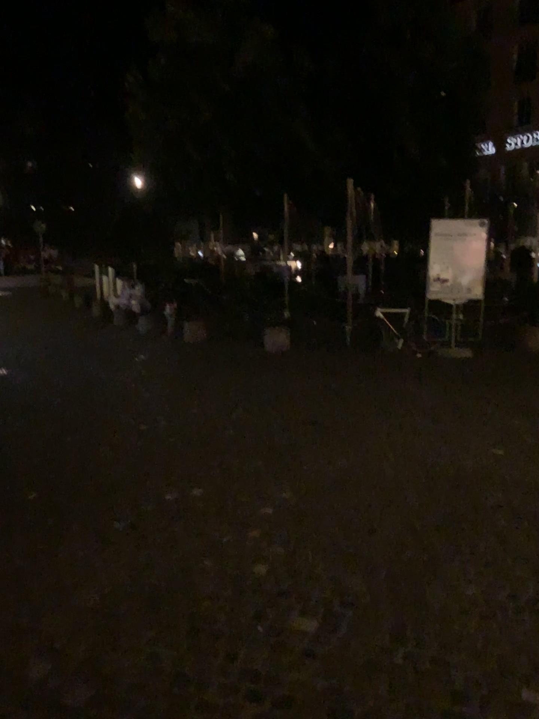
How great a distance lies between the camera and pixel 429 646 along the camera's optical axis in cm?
258

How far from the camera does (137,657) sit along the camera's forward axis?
8.34 ft

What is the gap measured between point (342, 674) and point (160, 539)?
5.25 ft

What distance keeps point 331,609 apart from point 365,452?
2202 millimetres

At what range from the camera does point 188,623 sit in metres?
2.79

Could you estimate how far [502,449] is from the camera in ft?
15.9

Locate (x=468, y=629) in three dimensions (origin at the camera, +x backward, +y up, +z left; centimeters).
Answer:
(-270, -125, -90)

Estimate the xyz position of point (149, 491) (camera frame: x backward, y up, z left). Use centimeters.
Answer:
(-441, -103, 88)

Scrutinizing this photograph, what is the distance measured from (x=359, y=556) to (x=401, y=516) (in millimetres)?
595

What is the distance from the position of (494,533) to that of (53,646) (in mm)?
2483

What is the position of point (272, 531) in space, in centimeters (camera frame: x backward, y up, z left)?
(-374, -111, -2)

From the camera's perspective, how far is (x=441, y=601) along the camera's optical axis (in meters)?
2.92

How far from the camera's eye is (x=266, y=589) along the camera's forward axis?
10.0 feet

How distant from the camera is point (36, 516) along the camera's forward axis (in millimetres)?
4066

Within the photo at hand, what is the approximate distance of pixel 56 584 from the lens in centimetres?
319

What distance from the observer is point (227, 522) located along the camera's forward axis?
12.7 feet
